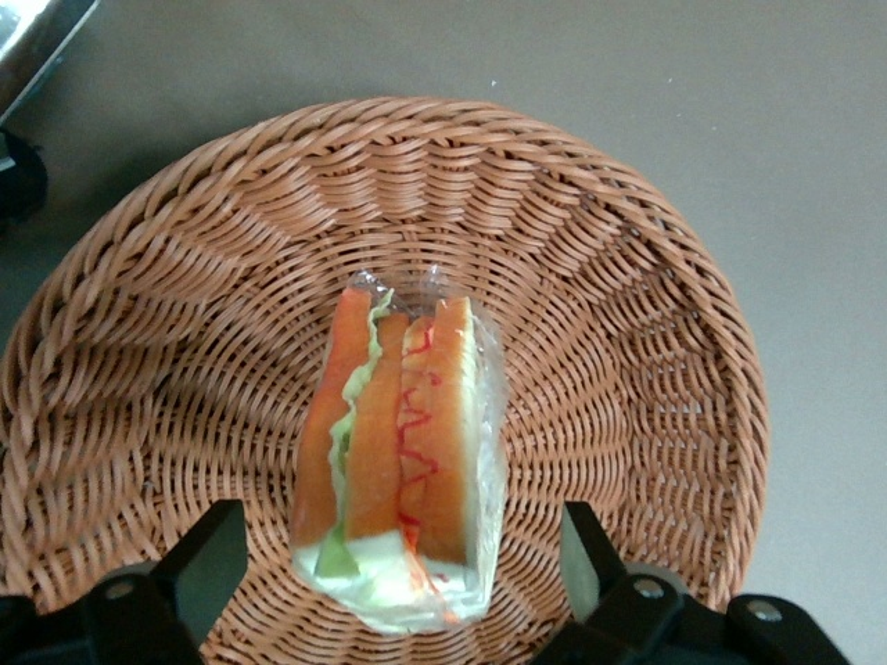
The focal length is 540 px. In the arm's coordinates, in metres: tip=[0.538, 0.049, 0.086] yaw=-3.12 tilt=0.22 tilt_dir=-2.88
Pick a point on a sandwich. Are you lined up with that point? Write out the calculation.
Sandwich: pixel (402, 457)
Where the gripper would land: (407, 511)
Error right in the picture: about -0.005 m
Error up in the picture: about 0.027 m
Picture right, in the arm's axes = (cos(yaw), sin(yaw)) = (cos(-3.12), sin(-3.12)) = (-1.000, -0.022)
Picture up, in the arm's axes = (-sin(yaw), cos(yaw)) = (0.022, -1.000)
Move = error right * picture right + error up * picture up = -0.005 * (-1.000, -0.022) + 0.027 * (0.022, -1.000) = (0.006, -0.027) m
Goal = tip + move = (0.538, 0.049) + (0.006, -0.027) = (0.544, 0.022) m
Length of the move = sqrt(0.006^2 + (-0.027)^2) = 0.028 m
Lined up (within 0.02 m)? 0.028 >= 0.02, so no
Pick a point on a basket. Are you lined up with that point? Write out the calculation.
Basket: pixel (167, 345)
Where the gripper would land: (407, 511)
Error right in the picture: about -0.083 m
Error up in the picture: about 0.046 m
Picture right, in the arm's axes = (cos(yaw), sin(yaw)) = (cos(-3.12), sin(-3.12)) = (-1.000, -0.022)
Picture up, in the arm's axes = (-sin(yaw), cos(yaw)) = (0.022, -1.000)
Move = error right * picture right + error up * picture up = -0.083 * (-1.000, -0.022) + 0.046 * (0.022, -1.000) = (0.084, -0.044) m
Goal = tip + move = (0.538, 0.049) + (0.084, -0.044) = (0.622, 0.005) m
Length of the move = sqrt(0.084^2 + (-0.044)^2) = 0.095 m
Lined up (within 0.02 m)? 0.095 >= 0.02, so no
